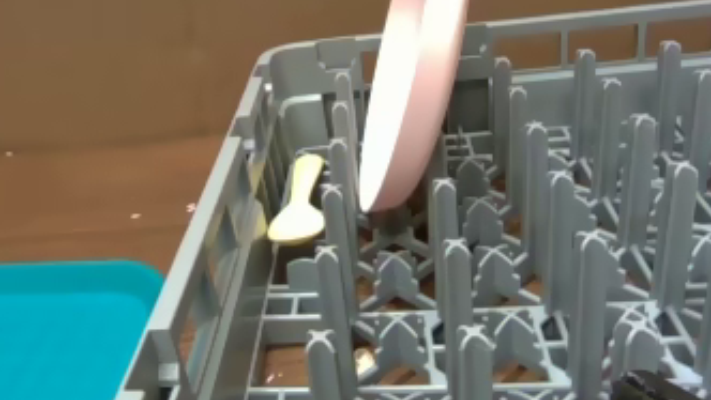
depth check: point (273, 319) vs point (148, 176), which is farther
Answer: point (148, 176)
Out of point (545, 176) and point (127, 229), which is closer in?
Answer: point (545, 176)
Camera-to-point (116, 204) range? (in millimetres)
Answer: ~543 mm
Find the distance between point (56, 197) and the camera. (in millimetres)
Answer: ~560 mm
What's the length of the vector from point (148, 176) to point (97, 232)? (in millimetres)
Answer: ~87 mm
